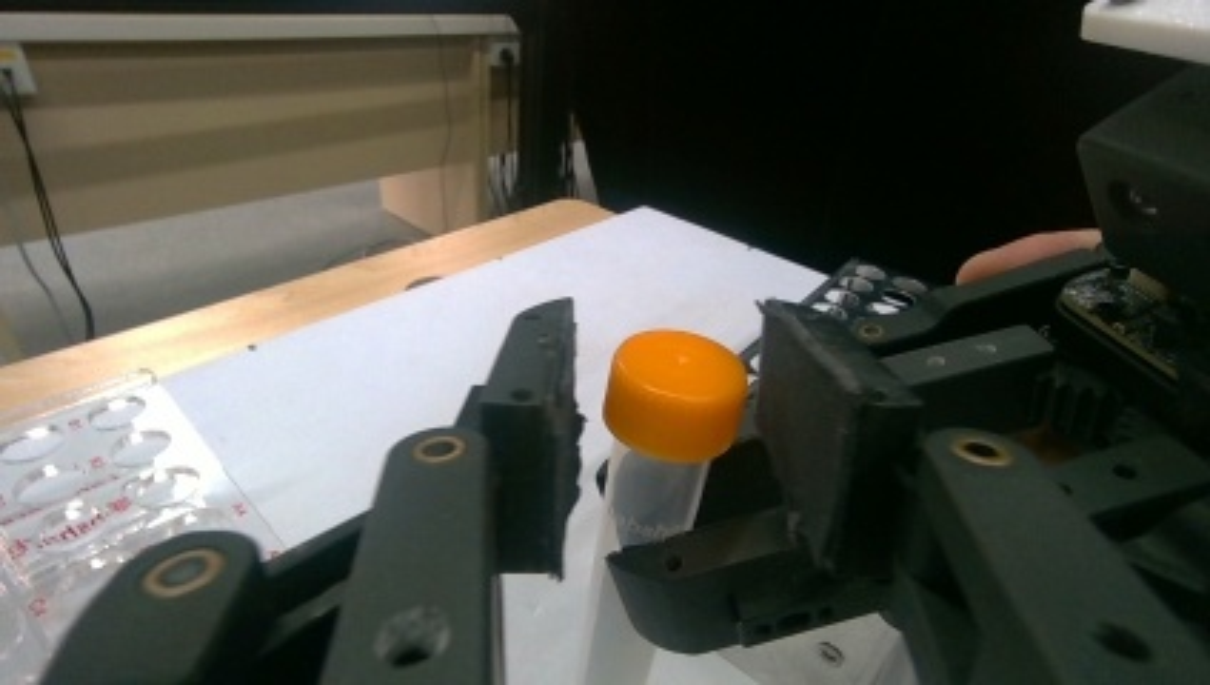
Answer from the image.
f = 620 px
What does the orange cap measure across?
0.8 inches

